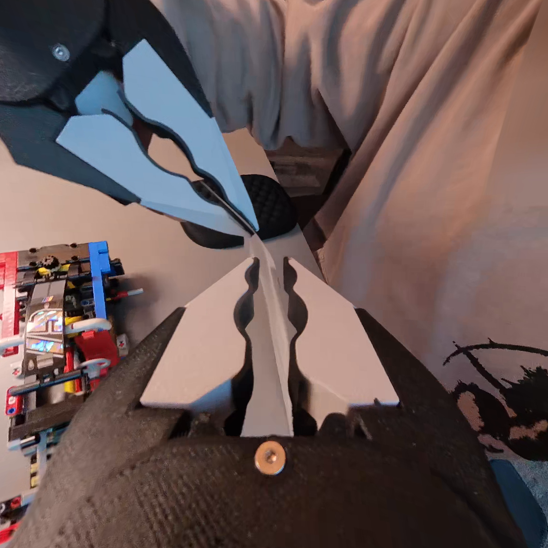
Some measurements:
[request] Can you tell how far the spot at pixel (422, 247) is from the camera?
[reply] about 24.7 cm
[request] Tell me if the spot at pixel (121, 156) is beyond 9.1 cm from the camera. True or false?
[reply] true
[request] How far away does the spot at pixel (87, 114) sit from the point where this was shot?
[reply] about 13.2 cm
[request] The spot at pixel (96, 239): less than 20 cm from camera? True or false?
[reply] false
[request] Please compare the spot at pixel (265, 67) and the spot at pixel (294, 110) and say which is nearer to the camera.
[reply] the spot at pixel (265, 67)
[request] Estimate the camera's range to the spot at pixel (43, 371).
[reply] about 17.8 cm
[request] I'd like to know the distance between the spot at pixel (87, 114) and the spot at pixel (121, 156).
[reply] about 3.4 cm
